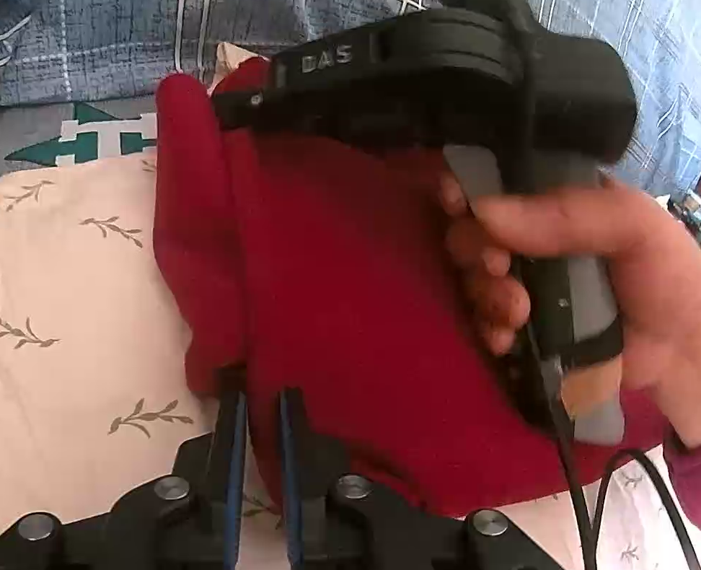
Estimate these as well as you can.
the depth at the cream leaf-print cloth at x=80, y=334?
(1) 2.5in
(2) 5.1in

(2) 5.1in

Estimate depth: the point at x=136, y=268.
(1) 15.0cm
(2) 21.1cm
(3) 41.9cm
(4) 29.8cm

(1) 15.0cm

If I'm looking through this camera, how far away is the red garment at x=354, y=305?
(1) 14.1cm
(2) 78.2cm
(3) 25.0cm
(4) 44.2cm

(1) 14.1cm

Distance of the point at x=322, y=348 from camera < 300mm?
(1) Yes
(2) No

(1) Yes

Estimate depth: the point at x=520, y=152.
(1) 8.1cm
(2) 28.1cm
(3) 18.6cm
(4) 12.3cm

(4) 12.3cm

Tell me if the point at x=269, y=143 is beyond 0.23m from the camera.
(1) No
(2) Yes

(1) No

